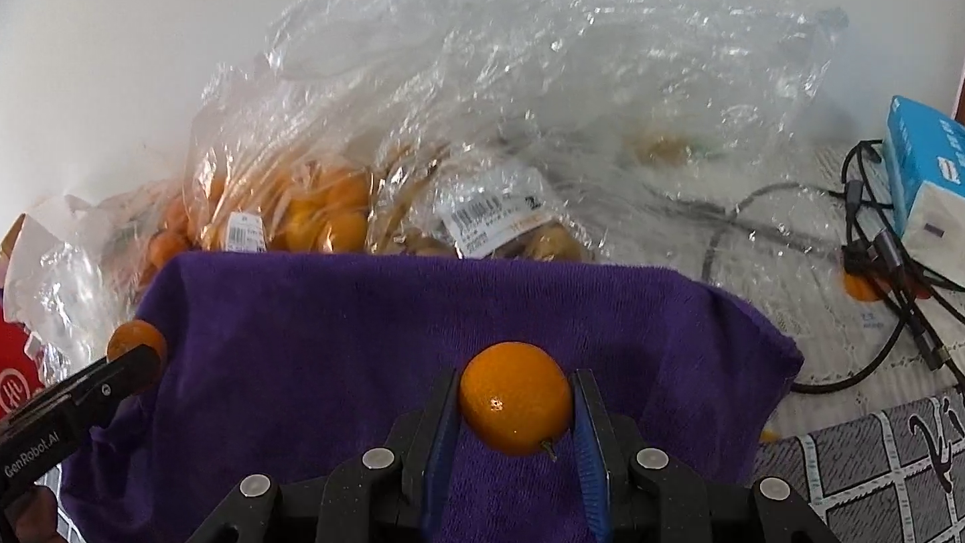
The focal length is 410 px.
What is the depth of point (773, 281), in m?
0.17
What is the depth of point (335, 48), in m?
0.22
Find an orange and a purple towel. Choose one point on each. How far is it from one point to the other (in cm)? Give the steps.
Orange: pixel (515, 401), depth ~ 10.2 cm
Purple towel: pixel (297, 362), depth ~ 19.0 cm
Difference across the image ~ 11.4 cm
Depth difference = 19.0 - 10.2 = 8.8 cm
Straight-line distance = sqrt(difference across the image**2 + depth difference**2) = sqrt(11.4**2 + 8.8**2) = 14.4 cm
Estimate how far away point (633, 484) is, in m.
0.07
